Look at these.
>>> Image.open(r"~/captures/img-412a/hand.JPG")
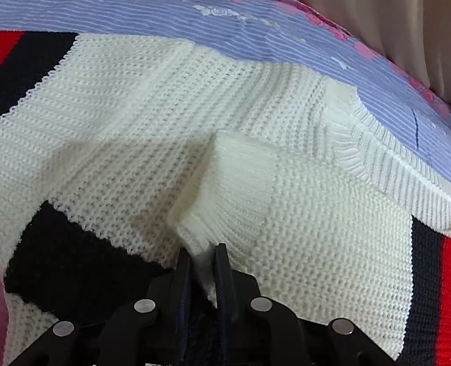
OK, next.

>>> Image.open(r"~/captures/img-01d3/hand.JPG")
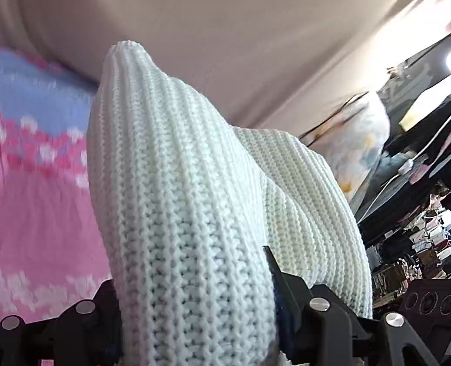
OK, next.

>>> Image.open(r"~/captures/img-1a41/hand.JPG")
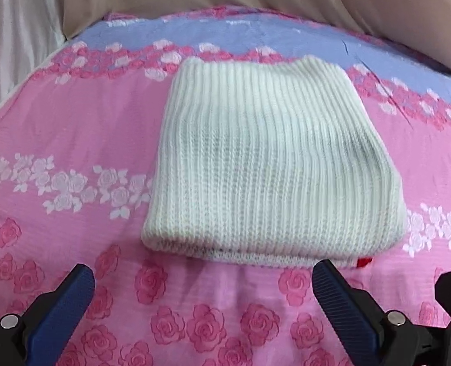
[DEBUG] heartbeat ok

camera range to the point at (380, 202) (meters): 0.175
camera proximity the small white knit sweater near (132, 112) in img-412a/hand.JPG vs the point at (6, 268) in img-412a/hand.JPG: point at (6, 268) in img-412a/hand.JPG
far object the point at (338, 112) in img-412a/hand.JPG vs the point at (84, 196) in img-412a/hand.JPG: point at (338, 112) in img-412a/hand.JPG
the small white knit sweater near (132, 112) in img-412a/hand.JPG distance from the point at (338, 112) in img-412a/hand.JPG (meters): 0.142
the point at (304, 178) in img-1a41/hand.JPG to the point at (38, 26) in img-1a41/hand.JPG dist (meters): 0.572
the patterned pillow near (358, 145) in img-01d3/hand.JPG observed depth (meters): 0.782
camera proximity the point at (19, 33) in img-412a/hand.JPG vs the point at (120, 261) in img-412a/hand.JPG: point at (120, 261) in img-412a/hand.JPG
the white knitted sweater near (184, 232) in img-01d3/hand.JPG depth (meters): 0.085
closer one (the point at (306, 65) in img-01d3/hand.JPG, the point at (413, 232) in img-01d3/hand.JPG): point at (306, 65) in img-01d3/hand.JPG
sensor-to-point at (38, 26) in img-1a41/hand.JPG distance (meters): 0.376
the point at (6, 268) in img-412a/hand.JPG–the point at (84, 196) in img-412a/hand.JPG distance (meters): 0.053
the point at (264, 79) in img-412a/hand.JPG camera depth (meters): 0.169
